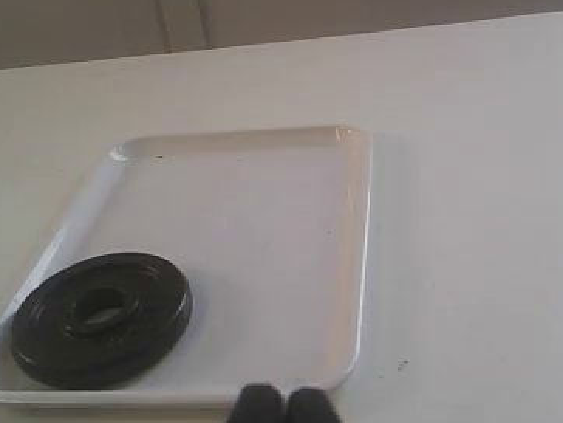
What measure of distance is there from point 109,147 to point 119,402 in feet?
0.887

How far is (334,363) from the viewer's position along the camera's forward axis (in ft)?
1.176

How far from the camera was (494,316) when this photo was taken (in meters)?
0.366

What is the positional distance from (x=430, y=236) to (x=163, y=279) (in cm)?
15.0

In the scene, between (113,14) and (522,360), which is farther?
(113,14)

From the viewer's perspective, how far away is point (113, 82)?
0.692 metres

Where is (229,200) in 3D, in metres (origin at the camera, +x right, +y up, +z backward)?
(-0.034, 0.007, -0.493)

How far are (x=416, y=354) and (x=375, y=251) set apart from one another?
0.083 m

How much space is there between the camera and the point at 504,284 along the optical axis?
38.3 cm

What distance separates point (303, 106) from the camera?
1.939 feet

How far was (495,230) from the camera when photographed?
0.421 metres

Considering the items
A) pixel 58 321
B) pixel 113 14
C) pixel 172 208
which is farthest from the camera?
pixel 113 14

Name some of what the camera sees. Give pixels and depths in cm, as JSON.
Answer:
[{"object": "plate", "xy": [101, 318], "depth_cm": 40.8}, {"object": "tray", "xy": [257, 205], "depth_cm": 48.3}]

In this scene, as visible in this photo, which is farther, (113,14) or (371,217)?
(113,14)

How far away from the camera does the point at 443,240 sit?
421 millimetres

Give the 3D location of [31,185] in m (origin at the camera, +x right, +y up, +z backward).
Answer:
(-0.180, 0.019, -0.553)

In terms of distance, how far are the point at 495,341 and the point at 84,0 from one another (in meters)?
0.596

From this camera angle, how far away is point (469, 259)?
1.328 ft
